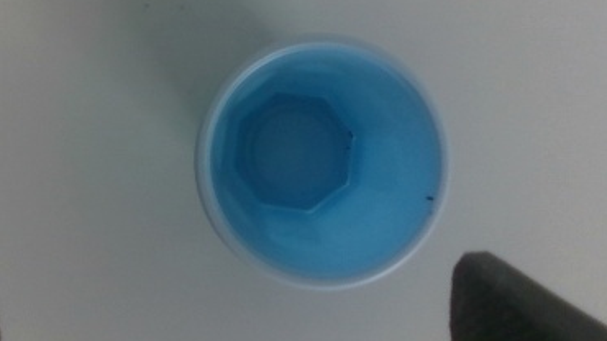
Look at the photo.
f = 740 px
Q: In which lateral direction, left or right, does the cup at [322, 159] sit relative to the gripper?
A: right
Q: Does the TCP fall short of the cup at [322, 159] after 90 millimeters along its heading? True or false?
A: true
